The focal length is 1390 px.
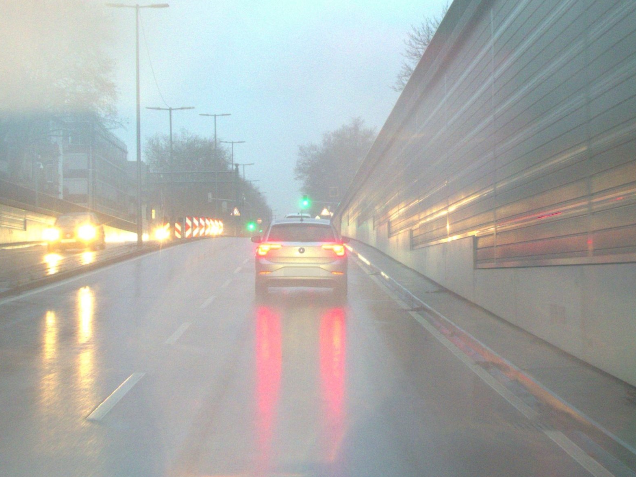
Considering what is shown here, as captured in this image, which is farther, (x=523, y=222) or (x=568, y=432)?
(x=523, y=222)

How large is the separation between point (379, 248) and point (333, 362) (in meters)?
2.13

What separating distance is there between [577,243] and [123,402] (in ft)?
15.7

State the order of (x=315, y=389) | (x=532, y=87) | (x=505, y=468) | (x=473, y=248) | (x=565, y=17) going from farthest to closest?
(x=315, y=389) > (x=473, y=248) > (x=532, y=87) > (x=565, y=17) > (x=505, y=468)

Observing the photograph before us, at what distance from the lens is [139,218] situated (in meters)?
64.3

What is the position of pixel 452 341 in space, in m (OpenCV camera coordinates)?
(1.70, 1.28, 17.56)

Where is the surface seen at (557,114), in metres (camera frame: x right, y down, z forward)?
(2.55, -1.31, 14.81)

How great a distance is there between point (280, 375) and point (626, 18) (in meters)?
13.8

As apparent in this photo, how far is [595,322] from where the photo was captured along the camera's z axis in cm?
1258

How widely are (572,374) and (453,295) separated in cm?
1201

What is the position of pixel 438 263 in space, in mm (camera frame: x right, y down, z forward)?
(2470, 499, 28477)

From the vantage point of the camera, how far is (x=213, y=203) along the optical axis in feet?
250

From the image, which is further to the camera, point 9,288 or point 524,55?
point 9,288

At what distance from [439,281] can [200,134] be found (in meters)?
38.8

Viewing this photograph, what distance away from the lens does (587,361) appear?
43.8 feet

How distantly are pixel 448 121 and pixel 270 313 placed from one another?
17.7 ft

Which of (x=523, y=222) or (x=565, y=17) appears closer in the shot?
(x=565, y=17)

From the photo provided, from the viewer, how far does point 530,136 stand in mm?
16569

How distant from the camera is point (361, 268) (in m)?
24.4

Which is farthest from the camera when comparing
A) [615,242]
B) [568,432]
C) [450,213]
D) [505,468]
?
[450,213]

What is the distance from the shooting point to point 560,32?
14743 millimetres

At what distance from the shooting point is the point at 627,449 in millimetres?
8906

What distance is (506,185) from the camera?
61.3 ft
